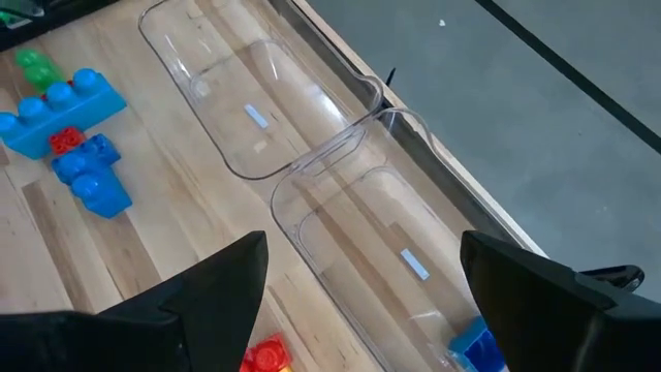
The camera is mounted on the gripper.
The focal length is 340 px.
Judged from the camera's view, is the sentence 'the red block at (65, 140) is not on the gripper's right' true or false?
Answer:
true
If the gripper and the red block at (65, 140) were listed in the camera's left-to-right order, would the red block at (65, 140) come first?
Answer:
yes
